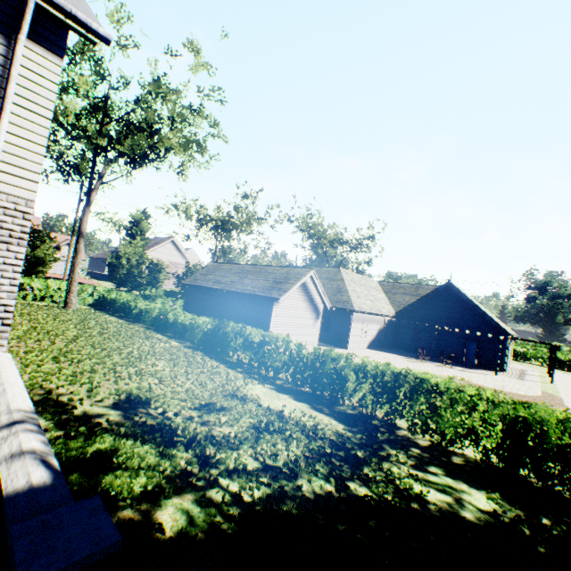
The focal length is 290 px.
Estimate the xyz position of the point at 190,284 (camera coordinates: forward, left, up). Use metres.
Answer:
(23.14, 7.70, 0.11)

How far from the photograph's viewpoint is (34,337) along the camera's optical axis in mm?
8867

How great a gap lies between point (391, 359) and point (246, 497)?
21439 mm

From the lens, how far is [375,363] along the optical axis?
403 inches

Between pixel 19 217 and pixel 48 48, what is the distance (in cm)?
304

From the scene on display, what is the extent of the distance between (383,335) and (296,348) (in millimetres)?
20529

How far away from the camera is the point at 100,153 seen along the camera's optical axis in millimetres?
26688

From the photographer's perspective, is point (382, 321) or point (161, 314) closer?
point (161, 314)

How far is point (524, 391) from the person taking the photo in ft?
60.2

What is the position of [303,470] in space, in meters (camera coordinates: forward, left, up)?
(5.12, -0.33, -3.32)

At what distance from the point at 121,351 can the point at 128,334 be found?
4.87m

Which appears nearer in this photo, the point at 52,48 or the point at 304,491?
the point at 304,491

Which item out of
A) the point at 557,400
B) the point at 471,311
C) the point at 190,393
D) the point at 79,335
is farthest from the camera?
the point at 471,311

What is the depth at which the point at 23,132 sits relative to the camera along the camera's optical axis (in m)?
4.91

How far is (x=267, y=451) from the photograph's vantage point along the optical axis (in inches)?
213

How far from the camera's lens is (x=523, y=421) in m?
6.82

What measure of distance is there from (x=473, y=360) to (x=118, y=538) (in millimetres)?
31250

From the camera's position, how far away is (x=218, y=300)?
2083cm

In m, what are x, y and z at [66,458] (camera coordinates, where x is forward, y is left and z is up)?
(3.54, 2.72, -2.14)

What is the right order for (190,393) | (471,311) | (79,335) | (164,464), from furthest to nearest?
1. (471,311)
2. (79,335)
3. (190,393)
4. (164,464)

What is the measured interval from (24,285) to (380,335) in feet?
107

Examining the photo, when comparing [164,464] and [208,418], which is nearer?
[164,464]

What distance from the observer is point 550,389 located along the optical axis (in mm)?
20703
